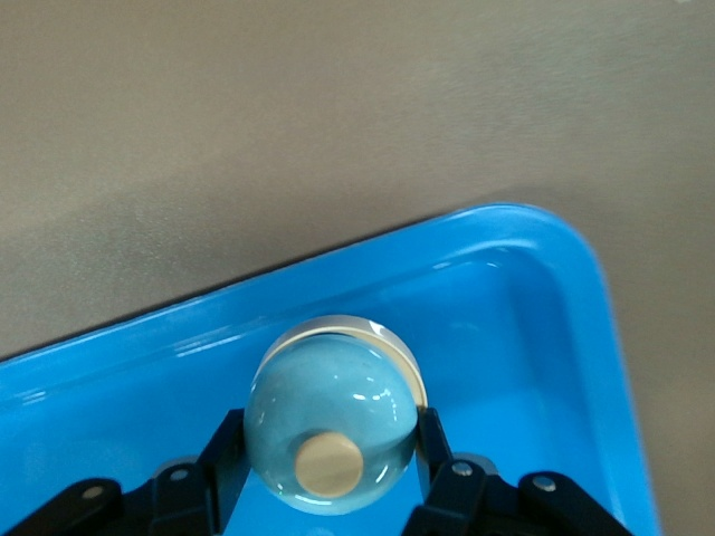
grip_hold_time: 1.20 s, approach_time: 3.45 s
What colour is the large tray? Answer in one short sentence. The tray is bright blue.
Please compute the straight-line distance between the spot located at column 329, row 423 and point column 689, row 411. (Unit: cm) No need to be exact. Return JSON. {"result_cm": 16}
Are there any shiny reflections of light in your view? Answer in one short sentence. Yes, there are bright reflections on the glossy round item and on the tray.
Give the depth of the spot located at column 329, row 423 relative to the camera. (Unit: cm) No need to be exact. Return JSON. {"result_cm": 13}
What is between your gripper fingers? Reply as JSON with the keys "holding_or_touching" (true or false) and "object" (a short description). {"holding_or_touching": true, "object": "rounded, glossy item with a pale disc on it"}
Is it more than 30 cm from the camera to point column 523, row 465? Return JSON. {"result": false}
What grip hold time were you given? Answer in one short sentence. The grip hold time is 1.20 s.
